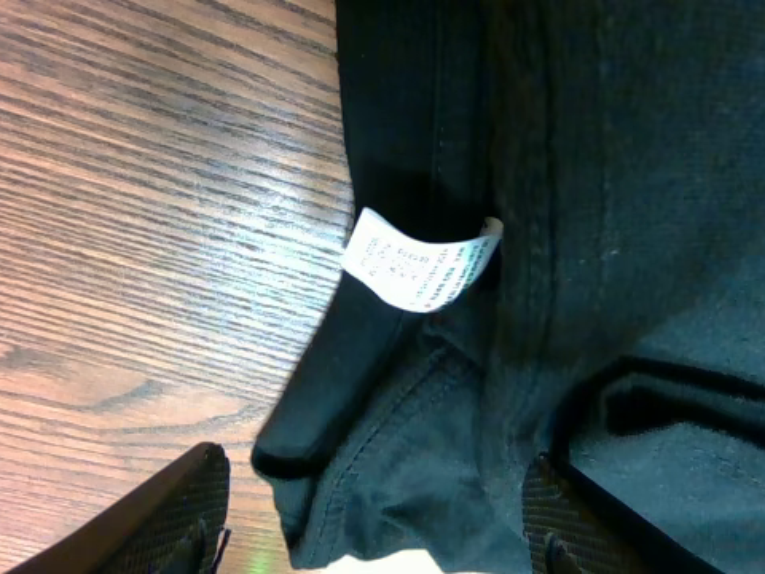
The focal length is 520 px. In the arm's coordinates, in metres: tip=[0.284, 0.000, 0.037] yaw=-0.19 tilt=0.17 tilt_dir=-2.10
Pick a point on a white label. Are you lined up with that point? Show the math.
White label: at (418, 273)
Where the gripper would land: (386, 322)
Offset right in the picture ≈ 0.007 m
Offset up in the picture ≈ 0.021 m
Picture right, in the arm's axes = (cos(yaw), sin(yaw)) = (cos(-0.19), sin(-0.19)) = (0.982, -0.189)
Picture up, in the arm's axes = (-sin(yaw), cos(yaw)) = (0.189, 0.982)
Move = offset right * picture right + offset up * picture up = 0.007 * (0.982, -0.189) + 0.021 * (0.189, 0.982) = (0.011, 0.019) m
Target = tip + move = (0.284, 0.000) + (0.011, 0.019) = (0.295, 0.019) m
Length of the move = sqrt(0.011^2 + 0.019^2) = 0.022 m
Lined up (within 0.02 m)? 0.022 >= 0.02, so no
